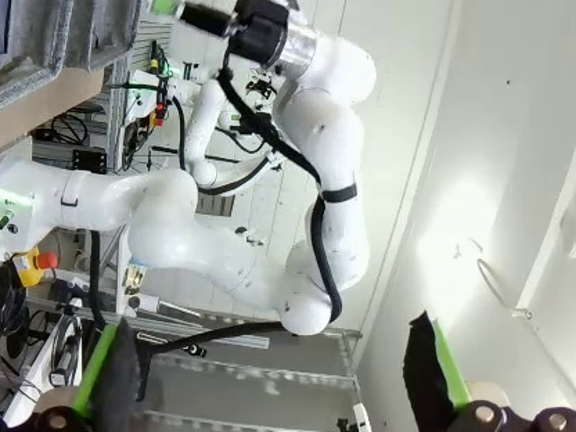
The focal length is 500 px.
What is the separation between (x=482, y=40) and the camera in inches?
116.46

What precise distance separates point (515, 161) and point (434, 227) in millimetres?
1040

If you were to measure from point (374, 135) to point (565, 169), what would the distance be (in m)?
1.83

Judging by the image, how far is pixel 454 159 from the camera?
126.76 inches

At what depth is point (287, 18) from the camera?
0.65 metres

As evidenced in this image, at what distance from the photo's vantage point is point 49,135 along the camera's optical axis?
2.11m

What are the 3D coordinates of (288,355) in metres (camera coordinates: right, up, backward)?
(0.018, -1.165, -4.106)

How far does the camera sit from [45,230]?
0.91 metres

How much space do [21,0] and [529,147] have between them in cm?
241.2

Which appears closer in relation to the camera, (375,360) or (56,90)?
(56,90)

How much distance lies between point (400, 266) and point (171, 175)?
10.637 ft

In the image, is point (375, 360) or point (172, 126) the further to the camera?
point (375, 360)

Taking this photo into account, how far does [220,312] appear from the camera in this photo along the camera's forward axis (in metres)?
4.10

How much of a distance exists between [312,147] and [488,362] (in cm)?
218.2

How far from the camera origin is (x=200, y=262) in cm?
85.0

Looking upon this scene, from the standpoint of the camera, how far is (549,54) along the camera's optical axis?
86.84 inches

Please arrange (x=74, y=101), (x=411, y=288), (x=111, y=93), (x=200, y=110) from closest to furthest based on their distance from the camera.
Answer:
1. (x=74, y=101)
2. (x=111, y=93)
3. (x=200, y=110)
4. (x=411, y=288)

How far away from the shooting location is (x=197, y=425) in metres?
3.25

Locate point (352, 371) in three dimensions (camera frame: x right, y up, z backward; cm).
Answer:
(55.2, -130.1, -405.8)

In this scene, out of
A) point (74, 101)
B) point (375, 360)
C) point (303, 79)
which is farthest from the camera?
point (375, 360)

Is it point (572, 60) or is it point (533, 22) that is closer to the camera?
point (572, 60)

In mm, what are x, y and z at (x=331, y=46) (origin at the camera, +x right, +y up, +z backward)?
(65, 241, -689)

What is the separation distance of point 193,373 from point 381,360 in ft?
4.94
